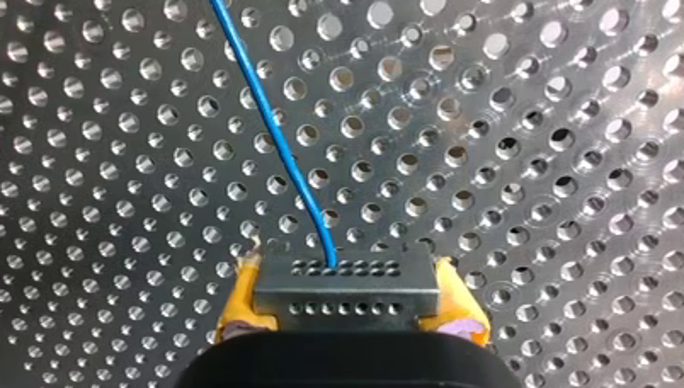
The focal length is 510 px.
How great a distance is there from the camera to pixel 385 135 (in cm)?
21.4

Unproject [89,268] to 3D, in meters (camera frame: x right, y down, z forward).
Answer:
(-0.134, 0.039, 0.271)

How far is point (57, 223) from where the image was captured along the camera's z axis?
10.40 inches

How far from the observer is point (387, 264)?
0.123 meters

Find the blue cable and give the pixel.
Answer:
(276, 130)

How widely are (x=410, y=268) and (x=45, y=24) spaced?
197mm

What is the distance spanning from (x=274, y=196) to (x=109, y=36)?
9.7 centimetres

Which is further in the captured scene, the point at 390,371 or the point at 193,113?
the point at 193,113

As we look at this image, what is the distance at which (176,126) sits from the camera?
0.229 m

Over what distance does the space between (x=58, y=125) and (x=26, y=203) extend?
0.052 meters

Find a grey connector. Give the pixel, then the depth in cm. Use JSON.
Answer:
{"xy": [349, 300], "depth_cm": 11.4}

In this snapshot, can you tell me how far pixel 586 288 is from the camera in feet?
0.741

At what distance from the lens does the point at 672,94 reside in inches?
7.47

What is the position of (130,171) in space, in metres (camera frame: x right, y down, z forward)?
(-0.100, -0.011, 0.243)

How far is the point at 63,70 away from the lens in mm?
228

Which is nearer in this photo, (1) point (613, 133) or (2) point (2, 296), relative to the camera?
(1) point (613, 133)

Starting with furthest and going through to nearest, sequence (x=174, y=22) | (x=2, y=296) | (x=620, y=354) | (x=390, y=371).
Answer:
(x=2, y=296) → (x=620, y=354) → (x=174, y=22) → (x=390, y=371)

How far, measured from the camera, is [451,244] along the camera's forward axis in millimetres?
229

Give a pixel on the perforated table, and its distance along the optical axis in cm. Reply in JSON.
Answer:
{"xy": [526, 160], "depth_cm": 20.8}

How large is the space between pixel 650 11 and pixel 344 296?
6.01 inches
